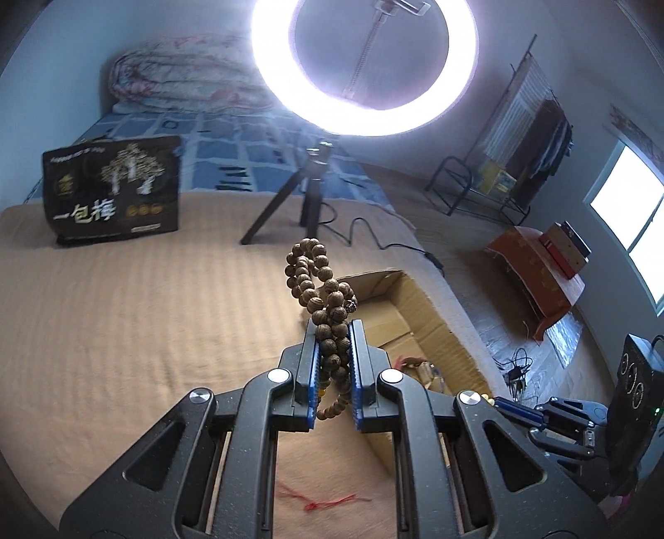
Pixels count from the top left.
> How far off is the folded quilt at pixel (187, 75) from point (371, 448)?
approx. 1125mm
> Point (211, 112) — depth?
approx. 783mm
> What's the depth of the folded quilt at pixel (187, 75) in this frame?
approx. 622mm
